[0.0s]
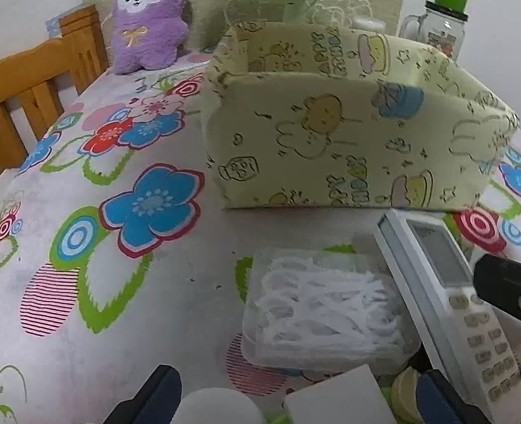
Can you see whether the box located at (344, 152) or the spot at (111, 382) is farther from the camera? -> The box located at (344, 152).
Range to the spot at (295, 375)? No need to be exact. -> Approximately 138 mm.
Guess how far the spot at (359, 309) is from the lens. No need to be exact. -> Approximately 145 mm.
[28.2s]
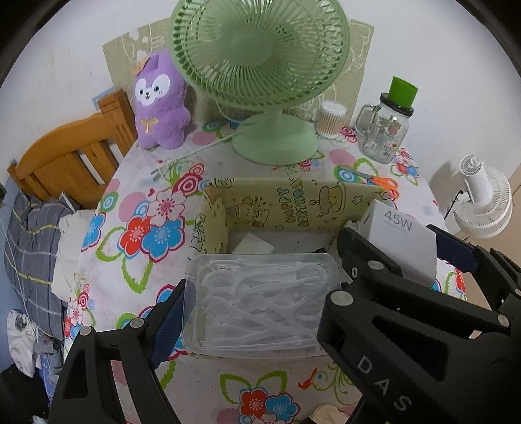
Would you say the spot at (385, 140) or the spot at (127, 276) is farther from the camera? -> The spot at (385, 140).
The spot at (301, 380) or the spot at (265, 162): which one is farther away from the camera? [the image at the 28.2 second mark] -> The spot at (265, 162).
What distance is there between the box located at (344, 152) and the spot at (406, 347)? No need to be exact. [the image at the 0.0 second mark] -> Approximately 112 mm.
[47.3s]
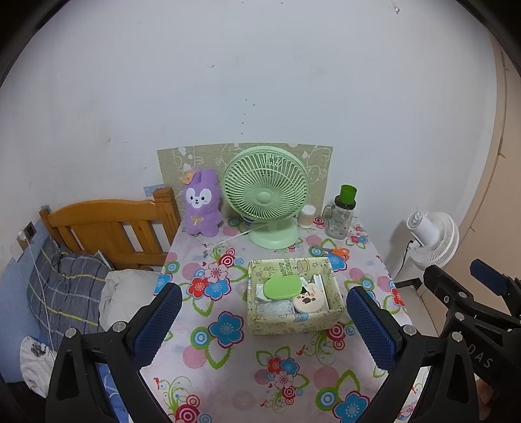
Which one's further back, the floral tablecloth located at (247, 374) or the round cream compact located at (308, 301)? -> The round cream compact.
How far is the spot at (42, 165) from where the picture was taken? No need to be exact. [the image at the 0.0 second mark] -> Approximately 293 mm.
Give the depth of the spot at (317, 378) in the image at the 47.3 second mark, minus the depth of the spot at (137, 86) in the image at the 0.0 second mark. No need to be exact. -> -88 mm.
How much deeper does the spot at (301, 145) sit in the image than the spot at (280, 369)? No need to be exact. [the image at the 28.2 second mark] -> Approximately 167 mm.
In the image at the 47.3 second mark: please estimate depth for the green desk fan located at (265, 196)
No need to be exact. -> Approximately 465 mm.
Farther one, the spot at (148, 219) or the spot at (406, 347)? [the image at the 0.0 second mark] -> The spot at (148, 219).
